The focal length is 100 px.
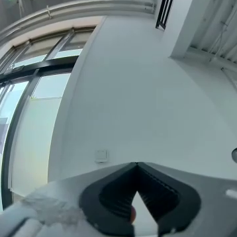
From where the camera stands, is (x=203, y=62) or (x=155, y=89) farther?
(x=203, y=62)

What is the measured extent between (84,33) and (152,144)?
3.261 meters

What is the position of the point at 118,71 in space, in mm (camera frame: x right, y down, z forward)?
(-5, -471, 947)

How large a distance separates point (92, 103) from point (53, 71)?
127.7 centimetres

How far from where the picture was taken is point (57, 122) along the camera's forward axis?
72.6 centimetres

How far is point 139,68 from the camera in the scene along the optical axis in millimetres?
963

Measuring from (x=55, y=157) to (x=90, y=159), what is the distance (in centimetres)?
25.1

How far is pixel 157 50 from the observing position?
112.6cm

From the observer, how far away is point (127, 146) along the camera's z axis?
26.02 inches

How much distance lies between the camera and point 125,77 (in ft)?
2.985

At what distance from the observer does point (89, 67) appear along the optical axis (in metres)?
0.984

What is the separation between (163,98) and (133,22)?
2.146 metres

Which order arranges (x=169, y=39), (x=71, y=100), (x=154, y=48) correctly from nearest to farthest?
(x=71, y=100), (x=169, y=39), (x=154, y=48)

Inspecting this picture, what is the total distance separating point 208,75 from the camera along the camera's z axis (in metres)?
0.948

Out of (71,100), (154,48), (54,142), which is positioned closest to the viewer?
(54,142)

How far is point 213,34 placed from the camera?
0.762 metres

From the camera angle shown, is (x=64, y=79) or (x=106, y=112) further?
(x=64, y=79)

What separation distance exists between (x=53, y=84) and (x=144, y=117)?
1.444m

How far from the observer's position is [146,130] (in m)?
0.696

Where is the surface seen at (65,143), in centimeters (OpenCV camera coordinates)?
(-37.5, 17.7, 67.7)

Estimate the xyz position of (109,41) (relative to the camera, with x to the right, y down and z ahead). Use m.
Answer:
(-0.162, -1.105, 1.228)

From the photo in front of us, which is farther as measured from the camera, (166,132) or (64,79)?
(64,79)

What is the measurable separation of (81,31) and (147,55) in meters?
2.626
